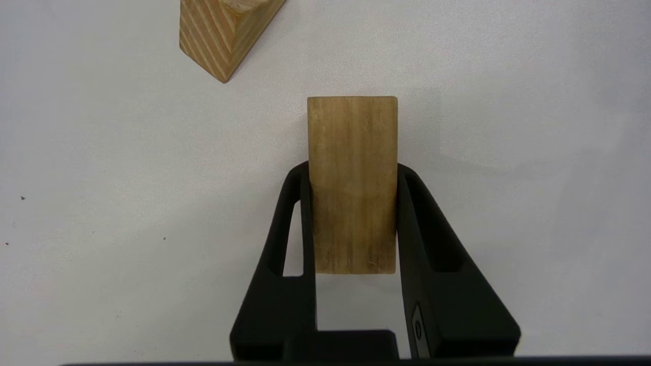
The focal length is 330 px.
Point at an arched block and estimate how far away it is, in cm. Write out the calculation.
Position in the image: (352, 153)
Edge pixels: (352, 96), (352, 274)
Span in the image = 274 - 96 = 178 px
Physical span ≈ 5.9 cm
Distance from the camera = focal length * physical span / span in the image = 330 * 5.9 / 178 = 10.9 cm
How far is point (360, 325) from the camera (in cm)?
14.8
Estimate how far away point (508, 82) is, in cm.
12.7
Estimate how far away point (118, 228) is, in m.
0.150
